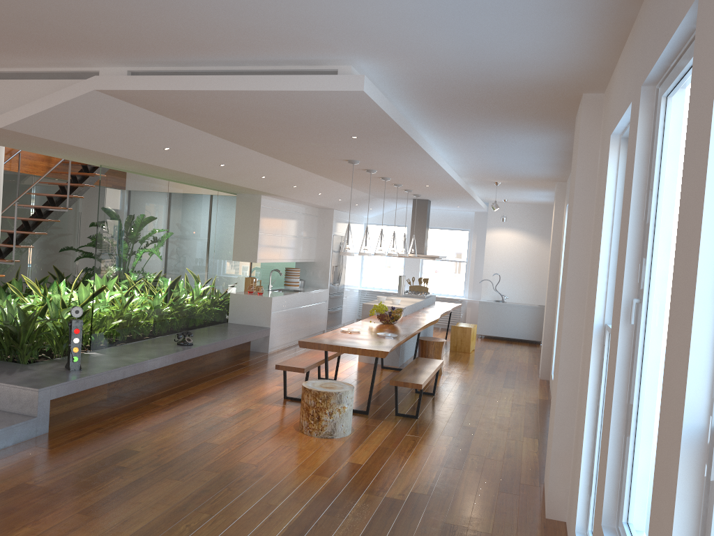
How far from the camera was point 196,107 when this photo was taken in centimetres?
431

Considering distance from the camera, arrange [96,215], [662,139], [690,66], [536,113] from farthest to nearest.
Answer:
[96,215] → [536,113] → [662,139] → [690,66]

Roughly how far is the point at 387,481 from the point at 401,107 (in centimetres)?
273

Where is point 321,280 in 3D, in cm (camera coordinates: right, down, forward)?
(-65, 22, 1133)

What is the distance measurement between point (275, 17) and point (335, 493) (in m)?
2.94

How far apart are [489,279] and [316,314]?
12.6 ft

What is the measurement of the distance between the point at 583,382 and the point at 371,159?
11.1 ft

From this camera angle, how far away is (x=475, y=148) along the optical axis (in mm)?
6189

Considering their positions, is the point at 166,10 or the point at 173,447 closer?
the point at 166,10

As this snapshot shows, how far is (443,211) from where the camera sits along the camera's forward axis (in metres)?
13.3

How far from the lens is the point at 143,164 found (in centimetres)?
587

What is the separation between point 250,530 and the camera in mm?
3505

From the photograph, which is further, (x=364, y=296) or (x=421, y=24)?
(x=364, y=296)

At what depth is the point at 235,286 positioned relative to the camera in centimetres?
925

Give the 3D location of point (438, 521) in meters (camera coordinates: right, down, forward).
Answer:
(0.50, 1.56, 3.80)

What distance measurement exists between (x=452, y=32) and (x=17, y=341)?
186 inches

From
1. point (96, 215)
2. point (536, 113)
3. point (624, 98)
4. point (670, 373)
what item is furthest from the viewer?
point (96, 215)

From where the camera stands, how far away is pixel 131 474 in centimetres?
417

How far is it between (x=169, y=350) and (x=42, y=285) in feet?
7.93

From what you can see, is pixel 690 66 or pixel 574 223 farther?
pixel 574 223

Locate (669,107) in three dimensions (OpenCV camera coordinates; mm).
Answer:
(1091, -558, 2158)

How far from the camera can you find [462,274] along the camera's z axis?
43.6 feet

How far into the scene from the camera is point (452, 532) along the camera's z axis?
3.67 meters
